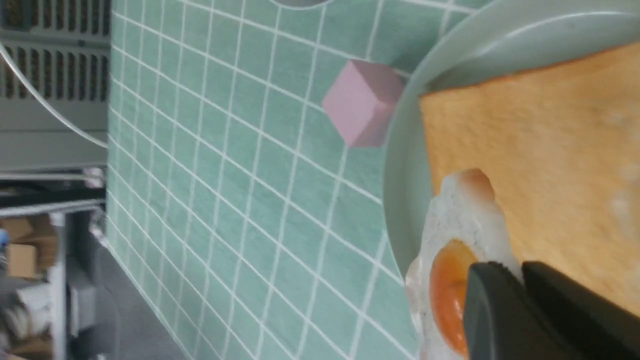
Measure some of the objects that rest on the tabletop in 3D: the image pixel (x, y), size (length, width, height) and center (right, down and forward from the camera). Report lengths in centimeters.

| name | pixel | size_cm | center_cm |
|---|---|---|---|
| pink cube | [361, 103] | [3.7, 3.4, 4.3] | [3.4, -4.3, 26.3] |

